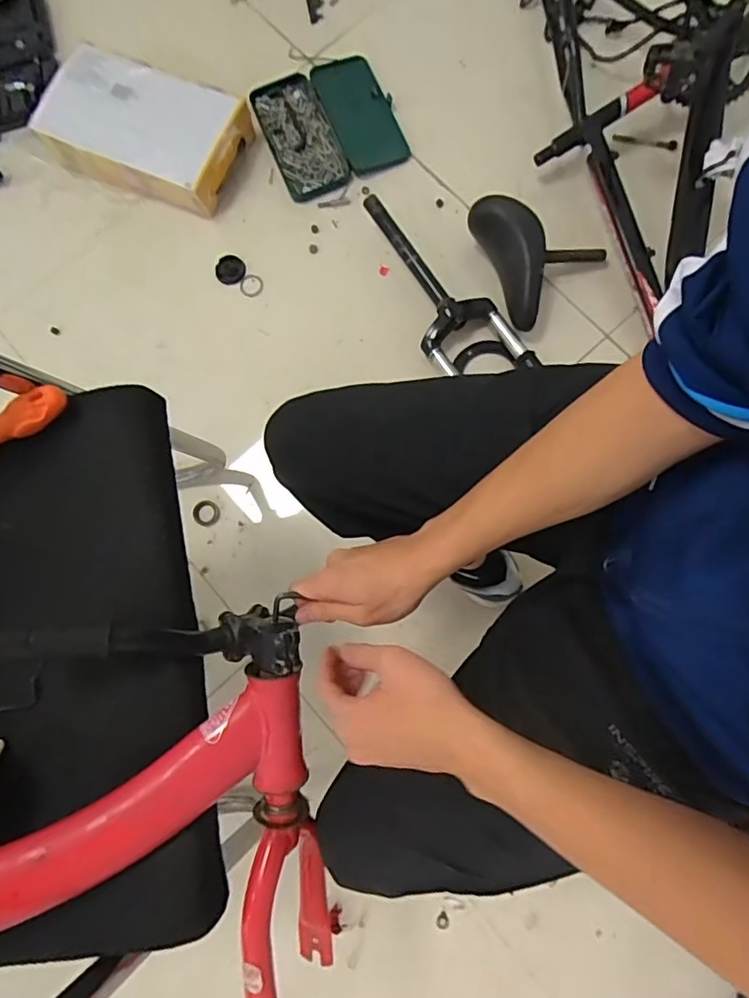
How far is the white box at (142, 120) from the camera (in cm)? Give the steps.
Endpoints: (43, 94), (235, 162)
Real size ~ 37.2 cm
Size in pixels = sqrt((235 - 43)**2 + (162 - 94)**2) = 204 px
Focal length ~ 560 px
Distance from the camera = focal length * real size / size in pixels = 560 * 37.2 / 204 = 102.1 cm
